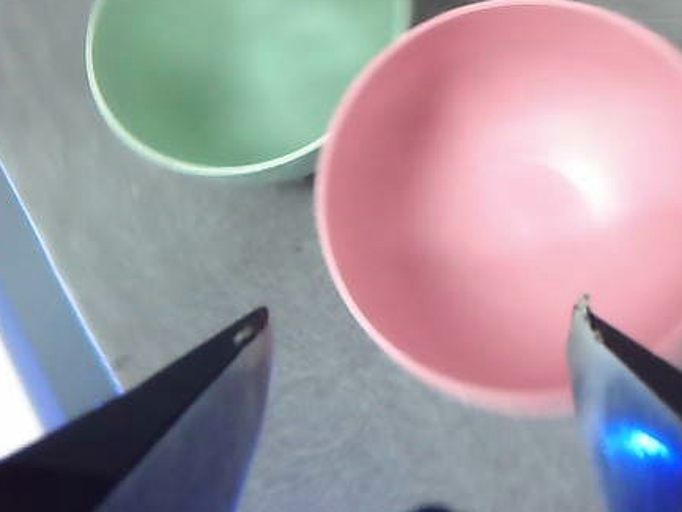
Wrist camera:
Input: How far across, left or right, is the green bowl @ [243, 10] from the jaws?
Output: 9.7 cm left
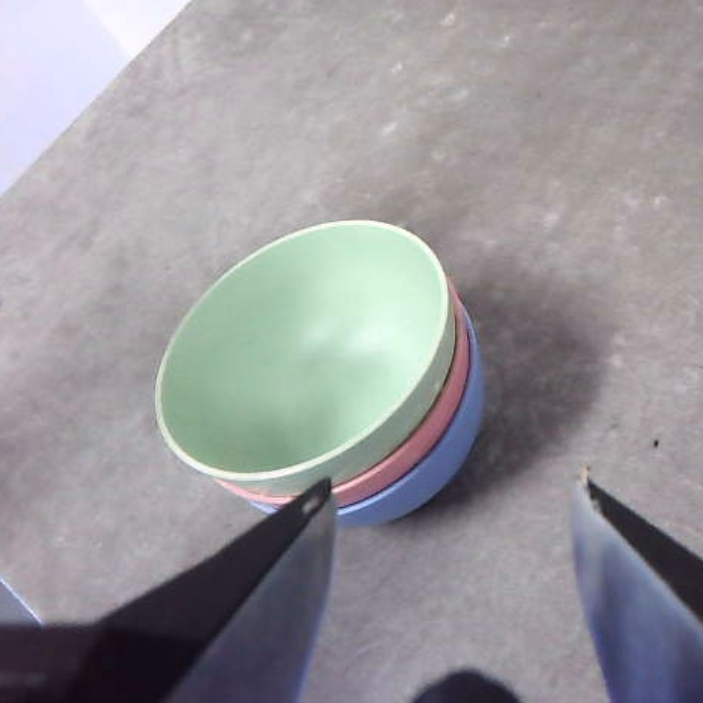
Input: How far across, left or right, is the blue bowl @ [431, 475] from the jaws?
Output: 1.1 cm left
